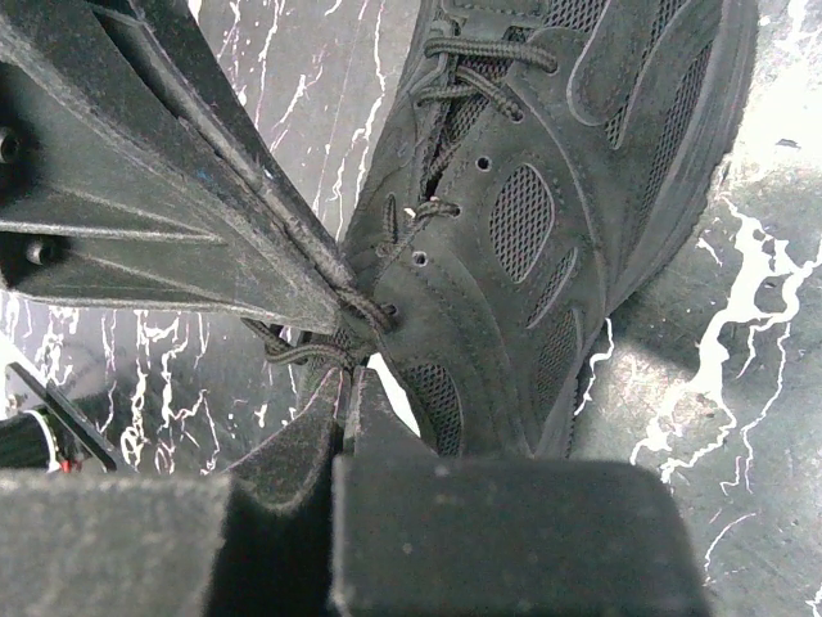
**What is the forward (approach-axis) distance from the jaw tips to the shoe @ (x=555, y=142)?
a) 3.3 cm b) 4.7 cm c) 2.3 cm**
b) 4.7 cm

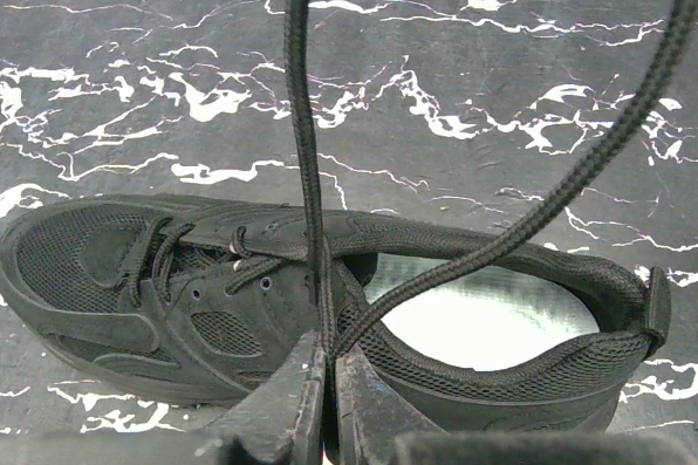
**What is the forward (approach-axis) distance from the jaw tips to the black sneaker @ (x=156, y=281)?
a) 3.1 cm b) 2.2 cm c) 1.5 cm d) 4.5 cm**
d) 4.5 cm

